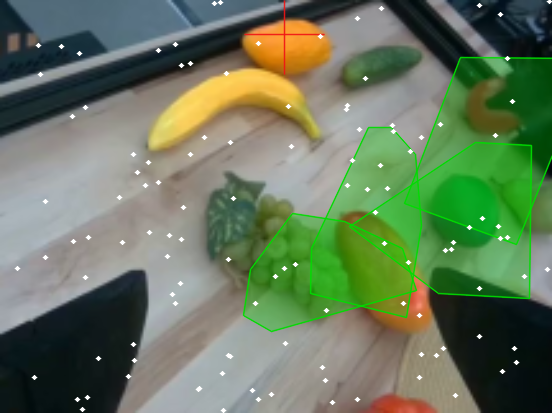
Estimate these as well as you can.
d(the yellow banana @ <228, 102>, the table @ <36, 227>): 20.6 cm.
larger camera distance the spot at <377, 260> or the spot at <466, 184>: The spot at <466, 184>.
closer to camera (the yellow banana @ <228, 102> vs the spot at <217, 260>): The spot at <217, 260>.
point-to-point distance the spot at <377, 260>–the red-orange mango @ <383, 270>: 1.0 cm.
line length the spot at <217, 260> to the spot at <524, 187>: 43.1 cm.
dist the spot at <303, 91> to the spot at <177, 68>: 15.5 cm.
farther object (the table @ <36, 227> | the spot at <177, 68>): The spot at <177, 68>.
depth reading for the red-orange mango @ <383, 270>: 34.7 cm.
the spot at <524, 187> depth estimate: 54.3 cm.
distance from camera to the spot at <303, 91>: 49.3 cm.
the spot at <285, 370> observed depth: 31.9 cm.
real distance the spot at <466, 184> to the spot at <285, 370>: 28.7 cm.
